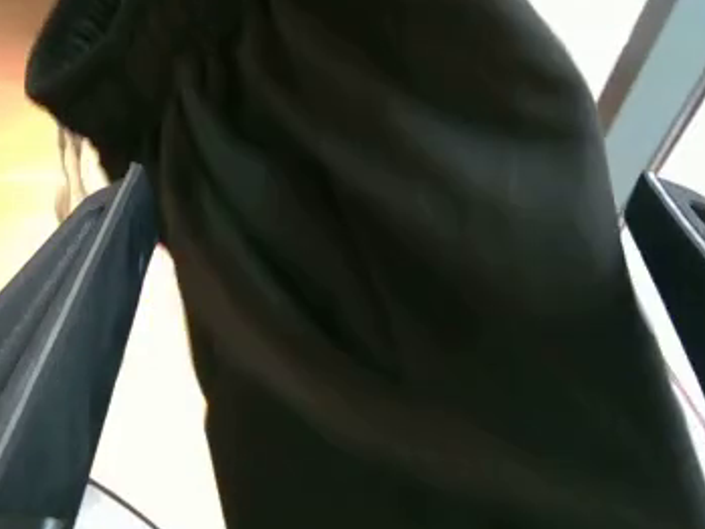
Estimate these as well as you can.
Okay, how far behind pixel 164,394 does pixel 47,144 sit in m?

I'd say 0.38 metres.

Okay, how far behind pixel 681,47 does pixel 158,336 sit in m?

I'd say 0.26 metres.

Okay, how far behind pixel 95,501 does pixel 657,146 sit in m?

I'd say 0.38 metres.

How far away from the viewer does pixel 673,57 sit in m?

About 1.11 metres.

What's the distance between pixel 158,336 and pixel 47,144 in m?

Approximately 0.67 metres.

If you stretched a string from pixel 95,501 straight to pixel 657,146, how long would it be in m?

That's roughly 1.16 metres.

